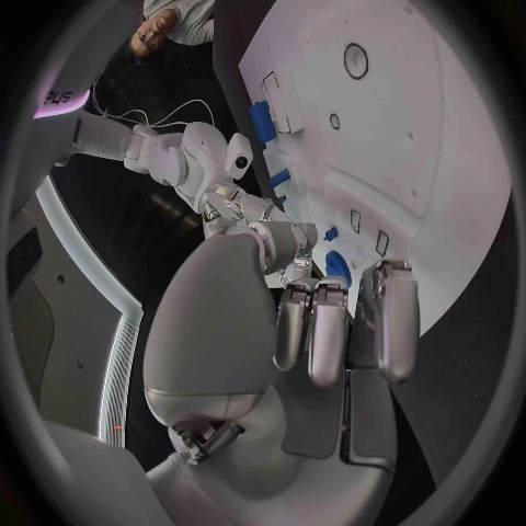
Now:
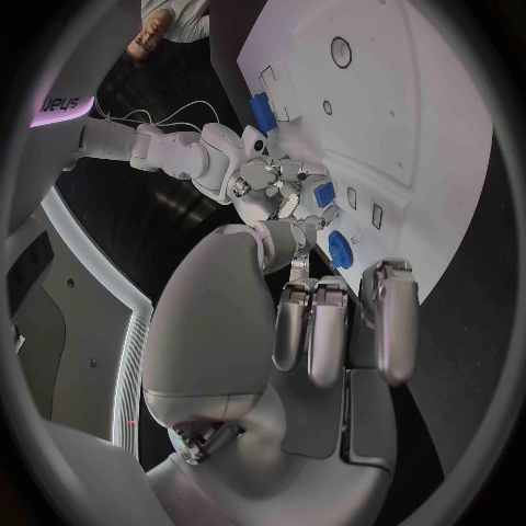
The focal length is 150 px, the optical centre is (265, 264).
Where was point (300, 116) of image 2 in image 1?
[303, 129]
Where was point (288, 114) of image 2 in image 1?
[290, 125]
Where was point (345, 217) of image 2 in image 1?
[346, 239]
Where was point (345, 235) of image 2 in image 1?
[345, 257]
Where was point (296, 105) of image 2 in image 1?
[299, 116]
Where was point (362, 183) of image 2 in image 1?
[367, 207]
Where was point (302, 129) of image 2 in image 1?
[305, 143]
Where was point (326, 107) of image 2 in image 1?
[332, 121]
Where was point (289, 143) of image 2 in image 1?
[289, 155]
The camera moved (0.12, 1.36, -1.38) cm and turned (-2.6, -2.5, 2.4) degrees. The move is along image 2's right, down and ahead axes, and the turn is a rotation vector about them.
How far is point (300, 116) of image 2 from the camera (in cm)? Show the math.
Same point in image 1: (303, 129)
Lens distortion: too large to triangulate
Estimated depth ≈ 16.6 cm
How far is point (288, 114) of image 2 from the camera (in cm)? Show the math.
Same point in image 1: (290, 125)
Lens distortion: too large to triangulate
Estimated depth ≈ 16.0 cm
